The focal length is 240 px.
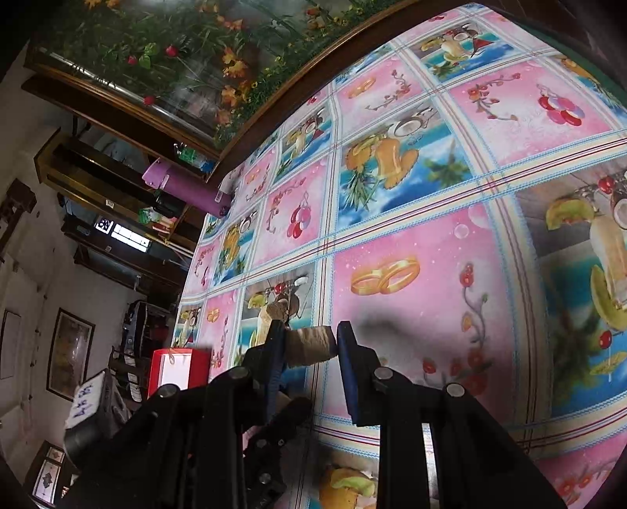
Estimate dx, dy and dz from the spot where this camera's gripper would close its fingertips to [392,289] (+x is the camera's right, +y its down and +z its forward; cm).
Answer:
(5.1, -2.0, 1.7)

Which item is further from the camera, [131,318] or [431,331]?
[131,318]

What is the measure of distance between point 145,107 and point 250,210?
54.23 inches

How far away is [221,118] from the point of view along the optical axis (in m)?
1.134

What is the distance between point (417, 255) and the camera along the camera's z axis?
142 mm

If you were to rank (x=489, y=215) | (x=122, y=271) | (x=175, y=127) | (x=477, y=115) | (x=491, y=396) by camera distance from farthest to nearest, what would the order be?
(x=122, y=271)
(x=175, y=127)
(x=477, y=115)
(x=489, y=215)
(x=491, y=396)

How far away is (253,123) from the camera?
1090 mm

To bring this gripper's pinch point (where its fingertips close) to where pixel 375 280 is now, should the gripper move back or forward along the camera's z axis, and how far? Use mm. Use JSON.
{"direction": "forward", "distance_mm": 30}

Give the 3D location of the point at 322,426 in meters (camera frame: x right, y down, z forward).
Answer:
(0.008, 0.112, 0.139)

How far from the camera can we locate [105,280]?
3693 millimetres

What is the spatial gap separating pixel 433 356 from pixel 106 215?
8.843 ft

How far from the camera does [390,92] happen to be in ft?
0.763

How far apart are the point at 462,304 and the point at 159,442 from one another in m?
0.142

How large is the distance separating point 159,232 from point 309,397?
85.47 inches

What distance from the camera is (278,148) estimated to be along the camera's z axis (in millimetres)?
419

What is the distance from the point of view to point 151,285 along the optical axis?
3.582 m

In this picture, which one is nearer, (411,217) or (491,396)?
(491,396)

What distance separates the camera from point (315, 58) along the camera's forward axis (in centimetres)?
78.5

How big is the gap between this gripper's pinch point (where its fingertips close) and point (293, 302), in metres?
0.086

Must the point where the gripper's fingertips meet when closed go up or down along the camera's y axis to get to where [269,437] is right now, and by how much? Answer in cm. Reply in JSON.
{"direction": "down", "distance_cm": 7.4}

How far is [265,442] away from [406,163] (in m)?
0.231

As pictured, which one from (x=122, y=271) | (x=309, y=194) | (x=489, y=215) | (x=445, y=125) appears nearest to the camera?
(x=489, y=215)

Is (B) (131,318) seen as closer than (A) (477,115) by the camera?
No

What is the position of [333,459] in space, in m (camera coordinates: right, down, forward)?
(0.015, 0.128, 0.120)

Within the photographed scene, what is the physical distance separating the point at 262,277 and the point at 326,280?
0.103 metres

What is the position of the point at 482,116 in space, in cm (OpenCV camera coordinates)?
(13.8, -11.9, 12.9)

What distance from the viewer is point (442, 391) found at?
0.065 meters
